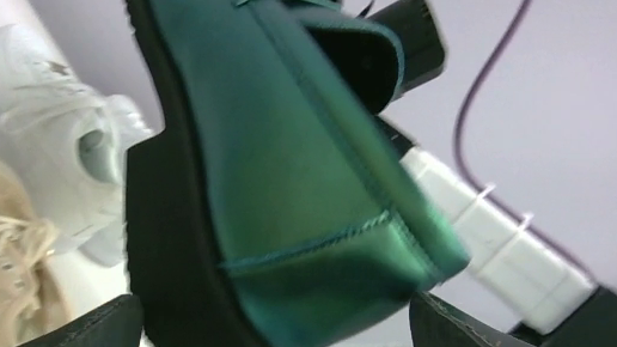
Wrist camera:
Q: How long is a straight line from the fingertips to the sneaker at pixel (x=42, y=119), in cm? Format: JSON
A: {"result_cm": 39.9}
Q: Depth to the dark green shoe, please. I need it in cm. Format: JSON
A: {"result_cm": 14.6}
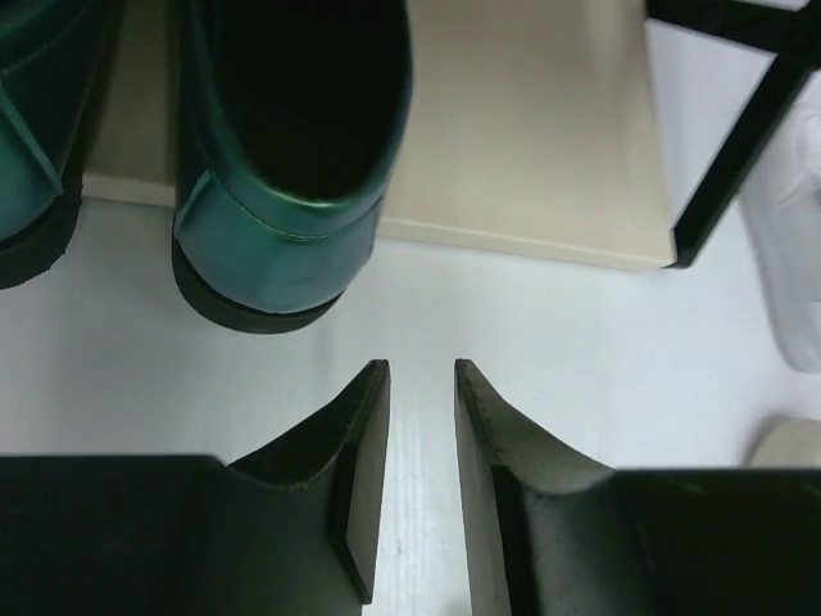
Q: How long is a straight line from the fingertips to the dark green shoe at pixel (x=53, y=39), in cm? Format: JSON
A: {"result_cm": 12.9}
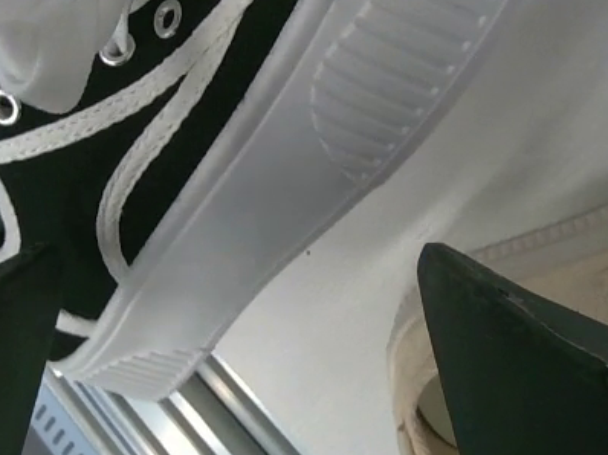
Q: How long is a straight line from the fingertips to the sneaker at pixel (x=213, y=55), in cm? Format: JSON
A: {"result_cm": 5.2}
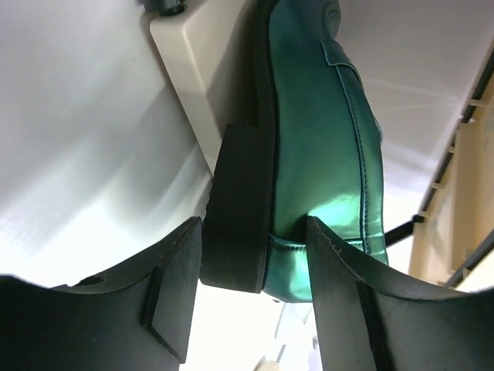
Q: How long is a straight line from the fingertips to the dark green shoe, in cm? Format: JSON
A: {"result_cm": 4.4}
